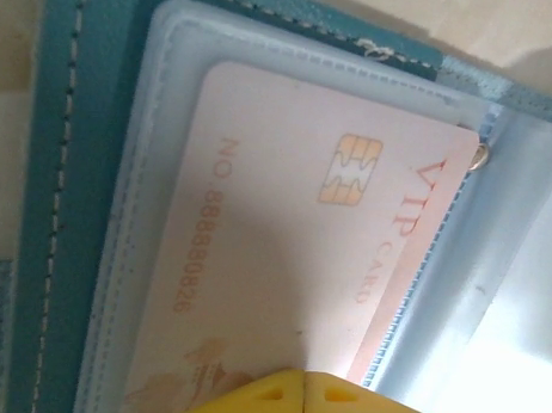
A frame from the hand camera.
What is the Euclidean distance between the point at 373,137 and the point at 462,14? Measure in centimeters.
They're about 2.9 cm apart.
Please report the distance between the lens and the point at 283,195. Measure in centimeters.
7.0 cm.
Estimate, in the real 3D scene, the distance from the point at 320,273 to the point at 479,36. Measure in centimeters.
~5.2 cm
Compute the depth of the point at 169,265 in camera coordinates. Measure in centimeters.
The depth is 6.8 cm.
